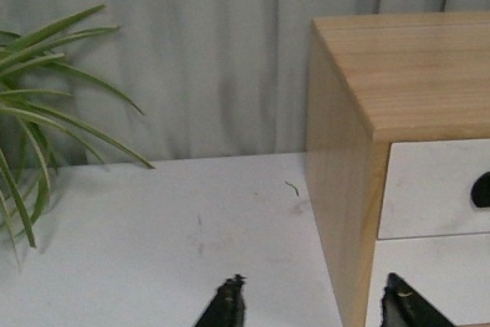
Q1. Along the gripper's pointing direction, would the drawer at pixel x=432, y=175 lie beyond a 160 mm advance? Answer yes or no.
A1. Yes

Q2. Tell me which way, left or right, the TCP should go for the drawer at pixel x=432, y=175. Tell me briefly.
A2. My answer: right.

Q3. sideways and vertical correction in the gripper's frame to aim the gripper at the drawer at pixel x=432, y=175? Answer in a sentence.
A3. It's 108 mm right and 97 mm down.

